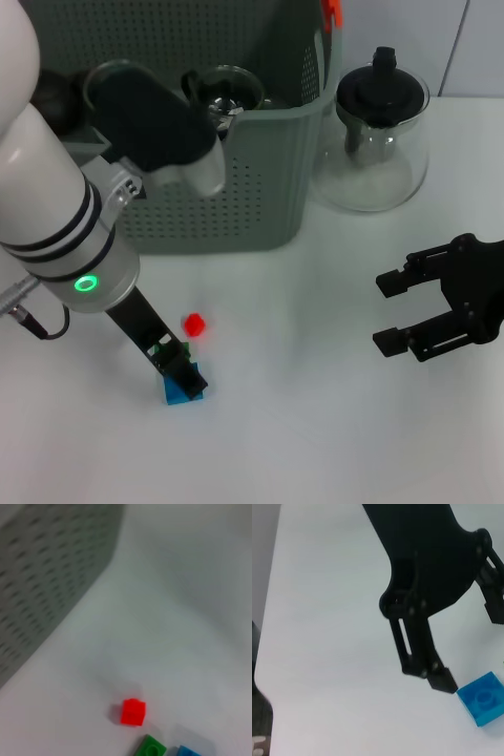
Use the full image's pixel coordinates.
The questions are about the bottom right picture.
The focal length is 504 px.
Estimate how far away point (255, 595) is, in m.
0.889
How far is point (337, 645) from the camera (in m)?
0.479
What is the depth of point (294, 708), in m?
0.433
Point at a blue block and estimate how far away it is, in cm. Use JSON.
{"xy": [489, 699], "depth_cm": 36.7}
